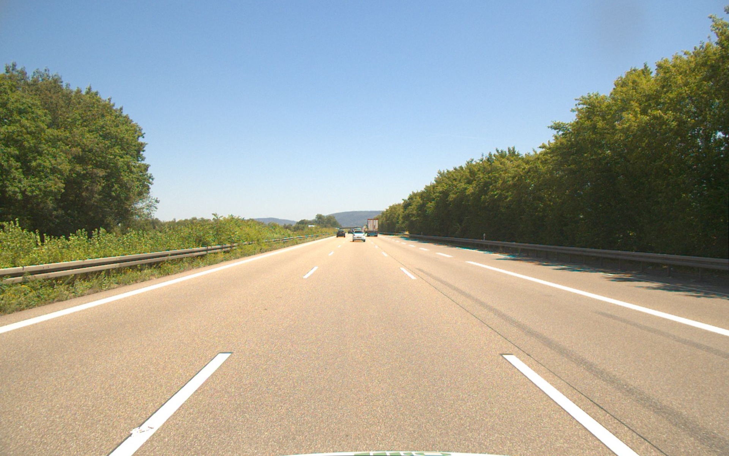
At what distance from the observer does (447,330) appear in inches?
367

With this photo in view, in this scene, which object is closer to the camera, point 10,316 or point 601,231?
point 10,316

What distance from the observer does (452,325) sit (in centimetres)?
977

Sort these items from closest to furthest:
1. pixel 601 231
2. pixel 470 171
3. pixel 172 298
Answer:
pixel 172 298 < pixel 601 231 < pixel 470 171

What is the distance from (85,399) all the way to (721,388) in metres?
5.98

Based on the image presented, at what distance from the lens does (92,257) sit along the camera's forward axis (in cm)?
1578

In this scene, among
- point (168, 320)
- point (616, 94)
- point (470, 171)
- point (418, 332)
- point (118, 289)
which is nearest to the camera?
point (418, 332)

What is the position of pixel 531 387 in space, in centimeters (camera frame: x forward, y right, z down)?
(597, 157, 151)

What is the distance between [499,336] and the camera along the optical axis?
8.79 metres

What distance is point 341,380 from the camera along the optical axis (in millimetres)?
6209

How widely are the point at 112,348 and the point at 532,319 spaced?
6.75 m

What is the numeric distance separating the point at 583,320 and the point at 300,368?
5.77 metres

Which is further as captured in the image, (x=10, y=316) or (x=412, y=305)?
(x=412, y=305)

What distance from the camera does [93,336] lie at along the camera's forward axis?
866cm

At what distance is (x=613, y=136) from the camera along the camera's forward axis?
92.3 ft

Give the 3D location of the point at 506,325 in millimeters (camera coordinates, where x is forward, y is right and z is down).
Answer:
(9886, 2192, 1554)

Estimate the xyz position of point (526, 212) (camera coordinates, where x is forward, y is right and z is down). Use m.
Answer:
(47.81, 12.20, -0.91)

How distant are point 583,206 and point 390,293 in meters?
25.7

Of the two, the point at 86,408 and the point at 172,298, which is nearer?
the point at 86,408

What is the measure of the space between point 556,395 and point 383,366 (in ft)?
6.49

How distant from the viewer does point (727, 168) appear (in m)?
21.3

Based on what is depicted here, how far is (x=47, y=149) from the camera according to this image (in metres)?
54.7

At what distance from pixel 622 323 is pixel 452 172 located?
70.1 meters
